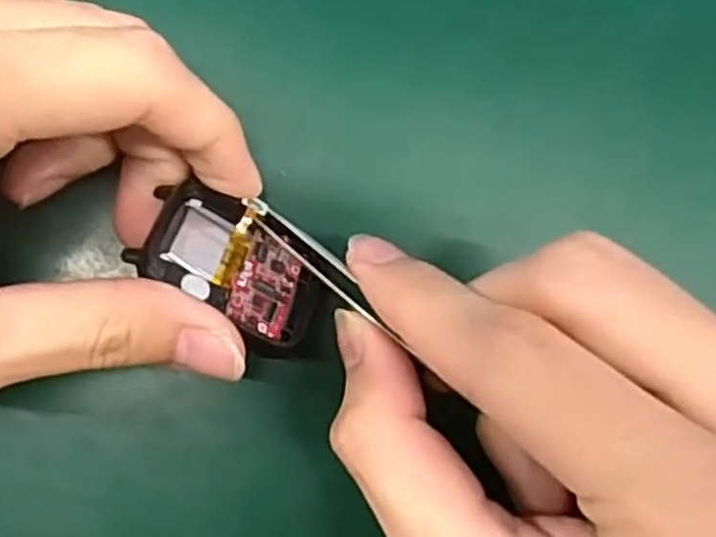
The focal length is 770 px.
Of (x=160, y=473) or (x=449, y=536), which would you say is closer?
(x=449, y=536)

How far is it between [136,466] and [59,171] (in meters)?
0.079

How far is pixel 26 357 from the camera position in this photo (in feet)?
0.482

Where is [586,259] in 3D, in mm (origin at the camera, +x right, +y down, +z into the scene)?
(42, -1, 153)

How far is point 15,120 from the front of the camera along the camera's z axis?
5.26 inches

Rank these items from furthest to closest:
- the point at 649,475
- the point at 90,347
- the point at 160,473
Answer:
the point at 160,473
the point at 90,347
the point at 649,475

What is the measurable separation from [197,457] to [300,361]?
0.038 m

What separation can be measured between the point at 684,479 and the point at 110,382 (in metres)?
0.136

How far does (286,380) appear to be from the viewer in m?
0.206

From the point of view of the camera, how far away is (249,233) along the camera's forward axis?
0.627ft

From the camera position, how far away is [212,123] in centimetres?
16.9

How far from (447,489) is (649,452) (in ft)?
0.143

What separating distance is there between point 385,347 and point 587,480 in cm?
5.2

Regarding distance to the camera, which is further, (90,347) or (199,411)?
(199,411)

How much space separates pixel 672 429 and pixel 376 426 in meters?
0.057

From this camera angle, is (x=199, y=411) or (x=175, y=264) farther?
(x=199, y=411)

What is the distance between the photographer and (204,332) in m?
0.164

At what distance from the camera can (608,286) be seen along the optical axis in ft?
0.493

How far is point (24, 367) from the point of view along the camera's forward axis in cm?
14.7

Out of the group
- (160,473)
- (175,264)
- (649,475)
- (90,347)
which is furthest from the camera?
(160,473)

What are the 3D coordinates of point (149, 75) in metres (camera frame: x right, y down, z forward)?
(-0.042, -0.038, 0.151)

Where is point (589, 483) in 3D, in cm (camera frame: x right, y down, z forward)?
(3.9, 3.7, 13.7)

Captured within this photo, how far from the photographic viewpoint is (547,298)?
154mm
